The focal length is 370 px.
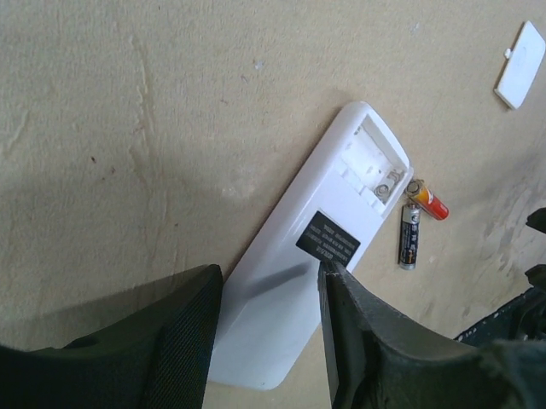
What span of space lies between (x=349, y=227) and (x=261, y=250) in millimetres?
42

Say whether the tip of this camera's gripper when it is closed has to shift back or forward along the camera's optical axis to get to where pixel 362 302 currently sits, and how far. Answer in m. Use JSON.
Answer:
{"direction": "back", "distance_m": 0.051}

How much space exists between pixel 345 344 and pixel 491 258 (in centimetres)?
27.8

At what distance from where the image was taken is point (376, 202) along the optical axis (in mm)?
170

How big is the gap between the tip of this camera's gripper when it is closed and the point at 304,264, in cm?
1.4

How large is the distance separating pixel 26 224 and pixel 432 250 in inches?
9.12

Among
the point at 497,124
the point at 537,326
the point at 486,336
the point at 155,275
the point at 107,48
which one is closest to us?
the point at 107,48

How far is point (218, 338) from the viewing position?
14.6 cm

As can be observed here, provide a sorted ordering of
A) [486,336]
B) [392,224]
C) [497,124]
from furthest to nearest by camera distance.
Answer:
[486,336], [497,124], [392,224]

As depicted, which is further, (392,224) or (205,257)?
(392,224)

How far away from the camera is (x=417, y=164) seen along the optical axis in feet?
0.68

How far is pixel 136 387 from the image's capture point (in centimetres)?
6.6

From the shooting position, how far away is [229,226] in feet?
0.49

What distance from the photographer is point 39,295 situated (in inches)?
4.62

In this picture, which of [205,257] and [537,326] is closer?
[205,257]

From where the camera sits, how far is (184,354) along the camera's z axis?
95mm

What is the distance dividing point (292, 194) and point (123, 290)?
72mm

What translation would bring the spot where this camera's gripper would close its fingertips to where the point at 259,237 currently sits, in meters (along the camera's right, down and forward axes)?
(-0.006, -0.012, 0.003)

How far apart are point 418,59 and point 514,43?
100 millimetres

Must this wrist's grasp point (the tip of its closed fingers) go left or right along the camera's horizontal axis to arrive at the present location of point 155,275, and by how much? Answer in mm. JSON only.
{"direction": "left", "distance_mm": 44}

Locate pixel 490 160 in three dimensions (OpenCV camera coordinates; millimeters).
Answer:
(159, -32, 257)

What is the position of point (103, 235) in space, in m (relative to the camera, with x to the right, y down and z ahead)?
(-0.055, 0.010, 0.123)

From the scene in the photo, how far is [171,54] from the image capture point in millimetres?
117

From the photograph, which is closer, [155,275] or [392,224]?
[155,275]

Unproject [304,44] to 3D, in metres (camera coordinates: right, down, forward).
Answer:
(0.013, -0.062, 0.143)

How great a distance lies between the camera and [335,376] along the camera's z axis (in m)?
0.12

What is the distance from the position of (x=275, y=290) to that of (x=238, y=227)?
3.1 centimetres
